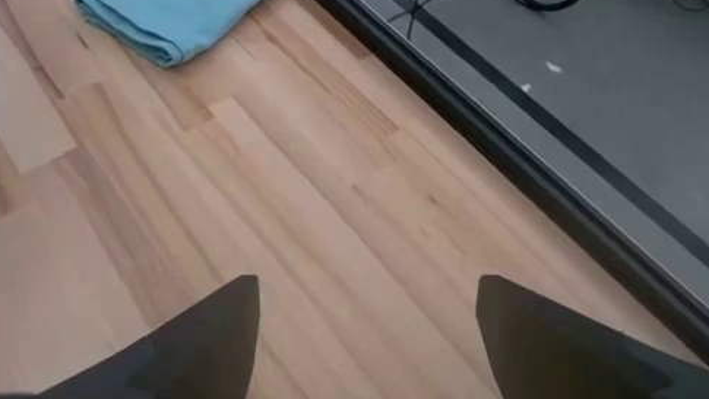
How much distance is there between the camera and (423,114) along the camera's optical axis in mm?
406

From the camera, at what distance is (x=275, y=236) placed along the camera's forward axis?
32.6 cm

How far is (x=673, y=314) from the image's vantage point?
0.334 meters

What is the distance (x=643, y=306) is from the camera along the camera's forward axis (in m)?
0.345

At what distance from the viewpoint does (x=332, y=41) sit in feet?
1.421

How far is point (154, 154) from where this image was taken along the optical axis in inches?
13.53

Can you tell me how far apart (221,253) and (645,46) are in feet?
6.929

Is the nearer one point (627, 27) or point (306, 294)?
point (306, 294)

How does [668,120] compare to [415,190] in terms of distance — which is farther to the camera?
[668,120]

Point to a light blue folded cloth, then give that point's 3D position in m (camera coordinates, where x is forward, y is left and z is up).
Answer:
(183, 2), at (0.409, 0.150, 0.173)

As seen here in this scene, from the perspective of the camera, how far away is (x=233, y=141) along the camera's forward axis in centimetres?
36.0

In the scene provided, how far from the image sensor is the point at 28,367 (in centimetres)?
25.8

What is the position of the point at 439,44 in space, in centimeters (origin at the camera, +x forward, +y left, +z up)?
(173.8, -30.4, 55.9)

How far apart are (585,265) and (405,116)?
180mm

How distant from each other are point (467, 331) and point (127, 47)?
1.151ft

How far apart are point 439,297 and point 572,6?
2.031 meters

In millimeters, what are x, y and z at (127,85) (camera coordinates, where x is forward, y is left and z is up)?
(372, 182, 92)

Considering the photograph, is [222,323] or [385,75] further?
[385,75]
